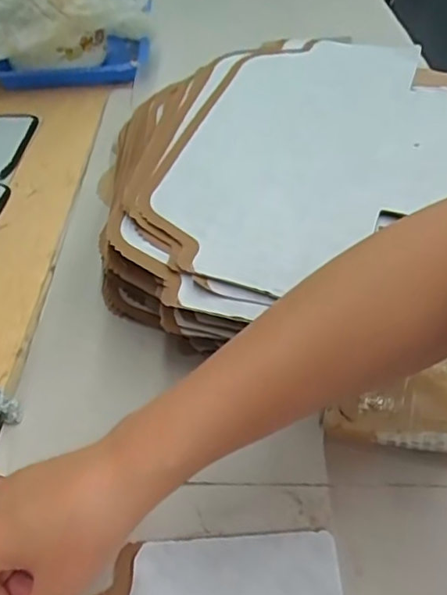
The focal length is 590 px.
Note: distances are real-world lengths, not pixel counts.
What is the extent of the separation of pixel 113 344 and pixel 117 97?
1.272ft

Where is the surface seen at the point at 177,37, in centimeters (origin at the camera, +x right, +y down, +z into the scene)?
(-8.2, -45.1, 104.2)

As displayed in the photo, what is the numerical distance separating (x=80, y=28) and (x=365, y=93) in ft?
1.22

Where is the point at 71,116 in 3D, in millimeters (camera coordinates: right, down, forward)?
(-186, -219, 716)

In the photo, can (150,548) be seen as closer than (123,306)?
Yes

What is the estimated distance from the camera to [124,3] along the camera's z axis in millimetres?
712

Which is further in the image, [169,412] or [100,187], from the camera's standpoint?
[100,187]

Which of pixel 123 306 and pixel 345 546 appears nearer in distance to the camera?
pixel 345 546

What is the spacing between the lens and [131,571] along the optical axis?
332mm

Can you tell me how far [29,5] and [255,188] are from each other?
15.07 inches

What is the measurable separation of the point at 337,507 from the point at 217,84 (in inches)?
17.23

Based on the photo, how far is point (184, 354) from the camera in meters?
0.45

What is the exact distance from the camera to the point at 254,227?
1.485 ft

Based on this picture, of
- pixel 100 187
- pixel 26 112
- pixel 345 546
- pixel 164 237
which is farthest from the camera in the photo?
pixel 26 112

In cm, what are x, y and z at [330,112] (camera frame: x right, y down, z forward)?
(9.7, -16.9, 55.6)

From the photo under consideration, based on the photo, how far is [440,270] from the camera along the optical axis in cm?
28.3

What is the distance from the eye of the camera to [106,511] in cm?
26.2

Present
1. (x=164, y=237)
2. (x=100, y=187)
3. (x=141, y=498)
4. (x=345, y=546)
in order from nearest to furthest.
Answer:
(x=141, y=498), (x=345, y=546), (x=164, y=237), (x=100, y=187)

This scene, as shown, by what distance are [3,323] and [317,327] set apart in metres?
0.30

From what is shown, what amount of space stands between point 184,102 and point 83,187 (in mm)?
137

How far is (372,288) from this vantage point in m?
0.28

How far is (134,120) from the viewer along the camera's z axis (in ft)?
2.16

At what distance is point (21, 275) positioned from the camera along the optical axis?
514 mm
